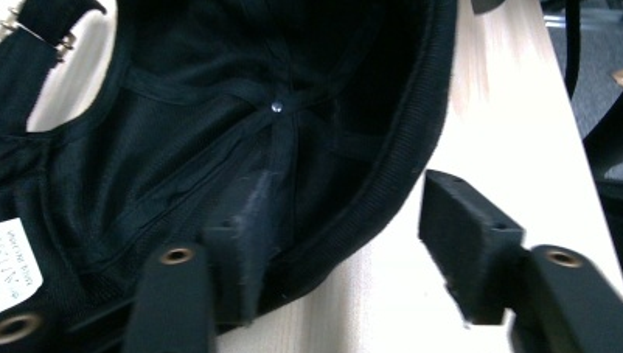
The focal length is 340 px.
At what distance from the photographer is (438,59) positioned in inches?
3.66

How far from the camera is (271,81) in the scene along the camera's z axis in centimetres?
20.1

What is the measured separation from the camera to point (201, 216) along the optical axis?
0.168 metres

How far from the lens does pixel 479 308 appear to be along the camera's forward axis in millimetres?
75

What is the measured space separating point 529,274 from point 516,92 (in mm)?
176

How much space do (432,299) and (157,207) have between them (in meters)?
0.141

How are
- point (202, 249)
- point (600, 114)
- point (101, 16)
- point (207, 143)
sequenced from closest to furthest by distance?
point (202, 249)
point (207, 143)
point (101, 16)
point (600, 114)

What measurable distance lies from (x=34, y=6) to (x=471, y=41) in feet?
0.814

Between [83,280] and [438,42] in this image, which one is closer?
[438,42]

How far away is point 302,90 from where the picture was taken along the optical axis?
199 millimetres

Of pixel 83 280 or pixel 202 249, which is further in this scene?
pixel 83 280

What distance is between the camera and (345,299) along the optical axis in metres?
0.154

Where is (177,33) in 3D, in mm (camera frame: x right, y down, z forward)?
(-80, -86, 202)

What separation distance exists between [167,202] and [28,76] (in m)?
0.090

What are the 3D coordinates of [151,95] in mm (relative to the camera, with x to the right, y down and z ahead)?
(-93, -47, 196)

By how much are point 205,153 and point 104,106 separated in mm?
64

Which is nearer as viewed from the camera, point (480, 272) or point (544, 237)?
point (480, 272)

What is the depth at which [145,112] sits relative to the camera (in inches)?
7.59

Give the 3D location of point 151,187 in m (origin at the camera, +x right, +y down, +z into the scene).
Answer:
(-0.083, 0.006, 0.176)

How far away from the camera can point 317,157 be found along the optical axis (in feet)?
0.602

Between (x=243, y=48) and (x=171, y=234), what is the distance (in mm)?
115

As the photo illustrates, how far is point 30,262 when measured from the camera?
0.428 ft

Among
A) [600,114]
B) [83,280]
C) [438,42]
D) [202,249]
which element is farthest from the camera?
[600,114]
